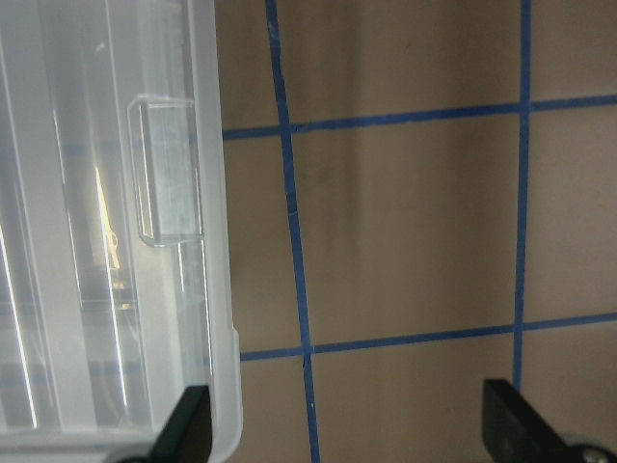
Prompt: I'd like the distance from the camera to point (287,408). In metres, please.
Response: Around 0.508 metres

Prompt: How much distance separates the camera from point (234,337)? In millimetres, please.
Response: Around 287 millimetres

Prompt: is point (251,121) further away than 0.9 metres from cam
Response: Nope

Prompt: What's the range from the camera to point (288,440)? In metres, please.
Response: Around 0.519 metres

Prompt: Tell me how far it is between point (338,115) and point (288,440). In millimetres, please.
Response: Around 371 millimetres

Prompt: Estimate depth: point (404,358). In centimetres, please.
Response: Around 50.1 centimetres

